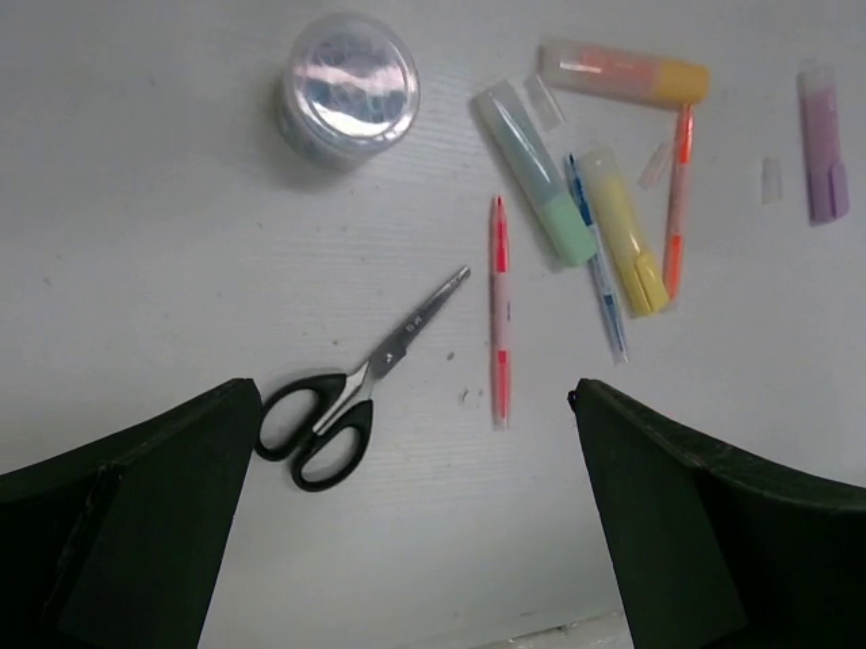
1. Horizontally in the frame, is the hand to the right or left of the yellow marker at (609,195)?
left
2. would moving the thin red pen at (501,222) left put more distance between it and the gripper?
no
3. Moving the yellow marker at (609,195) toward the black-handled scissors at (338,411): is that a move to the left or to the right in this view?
left
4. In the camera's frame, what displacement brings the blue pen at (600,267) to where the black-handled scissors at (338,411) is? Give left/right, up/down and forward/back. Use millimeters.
161 mm left, 87 mm down, 48 mm back
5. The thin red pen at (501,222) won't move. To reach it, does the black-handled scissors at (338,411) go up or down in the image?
up
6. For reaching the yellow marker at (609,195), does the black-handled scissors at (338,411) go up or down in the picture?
up
